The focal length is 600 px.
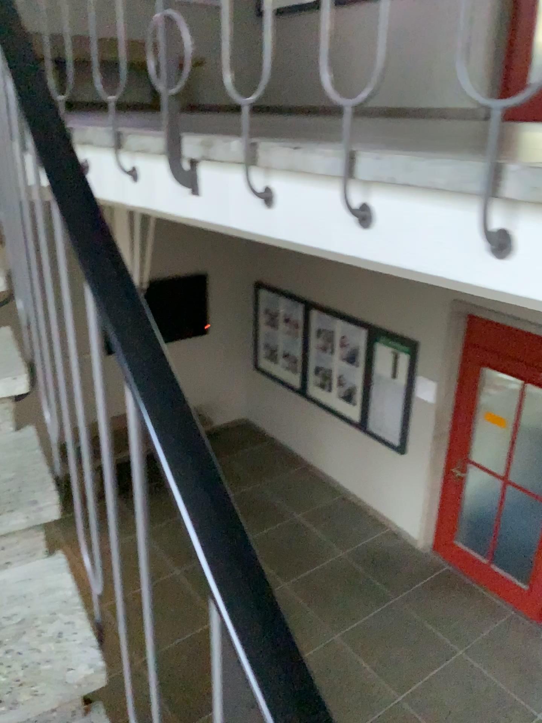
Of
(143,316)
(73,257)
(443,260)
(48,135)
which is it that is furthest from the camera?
(443,260)

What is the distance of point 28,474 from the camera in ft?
4.35

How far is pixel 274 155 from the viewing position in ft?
4.17

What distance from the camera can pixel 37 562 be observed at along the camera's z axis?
1271 millimetres

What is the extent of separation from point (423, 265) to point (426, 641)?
458 cm

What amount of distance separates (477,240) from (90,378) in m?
0.65

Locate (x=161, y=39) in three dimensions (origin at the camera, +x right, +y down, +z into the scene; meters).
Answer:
(-0.26, -0.75, 1.45)

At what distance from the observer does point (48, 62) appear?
6.06 ft

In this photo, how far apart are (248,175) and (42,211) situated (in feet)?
1.57

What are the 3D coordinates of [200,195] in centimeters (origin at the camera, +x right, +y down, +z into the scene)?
(-18, -42, 158)

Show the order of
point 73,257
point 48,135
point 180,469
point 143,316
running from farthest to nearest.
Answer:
point 48,135, point 73,257, point 143,316, point 180,469

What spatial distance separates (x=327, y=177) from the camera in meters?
1.19

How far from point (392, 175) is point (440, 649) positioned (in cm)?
468

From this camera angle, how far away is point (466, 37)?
415 centimetres

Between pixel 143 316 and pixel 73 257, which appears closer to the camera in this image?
pixel 143 316

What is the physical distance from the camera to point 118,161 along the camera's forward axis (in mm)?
1808

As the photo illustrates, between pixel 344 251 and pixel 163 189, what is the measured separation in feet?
2.29

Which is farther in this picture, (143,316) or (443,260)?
(443,260)

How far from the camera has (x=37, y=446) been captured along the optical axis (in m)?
1.40

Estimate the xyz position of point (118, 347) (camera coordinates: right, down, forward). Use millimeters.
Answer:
(-154, -6, 615)

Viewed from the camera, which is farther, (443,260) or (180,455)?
(443,260)

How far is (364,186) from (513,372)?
12.9ft

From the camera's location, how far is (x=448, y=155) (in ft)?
3.37
